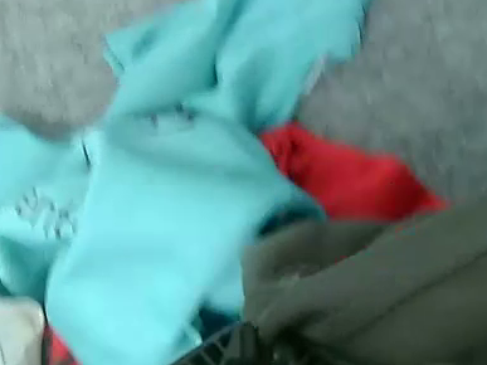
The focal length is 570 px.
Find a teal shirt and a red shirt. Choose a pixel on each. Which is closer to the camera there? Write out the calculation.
Teal shirt: at (142, 194), depth ≈ 20.4 cm
Red shirt: at (345, 181), depth ≈ 25.7 cm
Comparison: 20.4 < 25.7
Answer: teal shirt
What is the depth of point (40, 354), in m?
0.263
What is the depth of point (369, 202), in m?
0.251
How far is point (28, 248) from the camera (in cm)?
24.7
